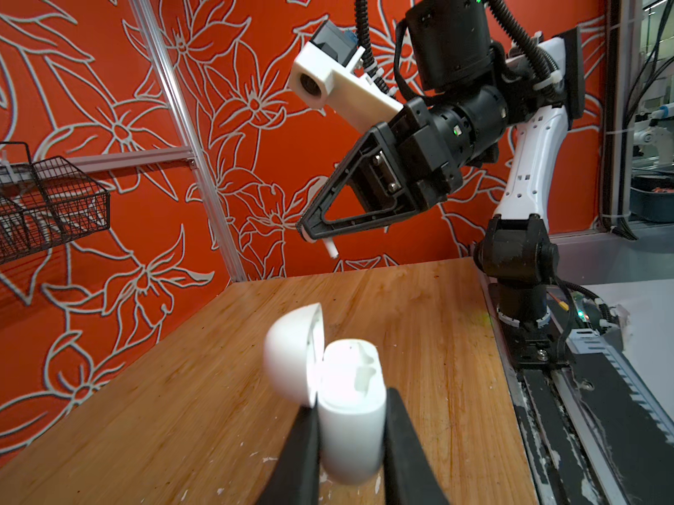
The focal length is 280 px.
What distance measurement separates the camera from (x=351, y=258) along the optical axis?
84.4cm

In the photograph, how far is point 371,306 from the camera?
0.580 meters

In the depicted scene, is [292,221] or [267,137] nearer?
[267,137]

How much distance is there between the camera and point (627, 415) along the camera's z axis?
0.271 metres

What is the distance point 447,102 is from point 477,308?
35.5 centimetres

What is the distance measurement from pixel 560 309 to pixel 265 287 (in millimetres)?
672

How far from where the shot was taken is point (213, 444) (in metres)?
0.382

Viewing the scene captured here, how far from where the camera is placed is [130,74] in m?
0.718

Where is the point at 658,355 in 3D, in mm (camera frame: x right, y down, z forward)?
(372, 112, 316)

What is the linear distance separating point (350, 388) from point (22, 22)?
858 millimetres

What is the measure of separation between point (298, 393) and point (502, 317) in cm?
43.7

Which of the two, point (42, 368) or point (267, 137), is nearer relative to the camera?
point (42, 368)

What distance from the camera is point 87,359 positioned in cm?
59.5

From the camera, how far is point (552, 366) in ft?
1.117

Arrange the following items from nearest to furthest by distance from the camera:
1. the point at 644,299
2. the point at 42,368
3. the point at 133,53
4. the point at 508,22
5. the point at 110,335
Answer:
the point at 508,22, the point at 644,299, the point at 42,368, the point at 110,335, the point at 133,53

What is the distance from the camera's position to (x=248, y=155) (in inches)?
32.38

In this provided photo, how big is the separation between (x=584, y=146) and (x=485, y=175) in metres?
0.194

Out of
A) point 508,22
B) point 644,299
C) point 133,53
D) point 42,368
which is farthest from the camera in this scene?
point 133,53

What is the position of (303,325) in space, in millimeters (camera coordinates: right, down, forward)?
(-10, 21, 88)

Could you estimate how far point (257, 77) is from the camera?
733 millimetres

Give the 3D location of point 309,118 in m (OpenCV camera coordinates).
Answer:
(-0.070, -0.326, 0.730)

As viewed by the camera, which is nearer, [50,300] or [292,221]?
[50,300]

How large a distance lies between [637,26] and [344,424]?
0.782 m
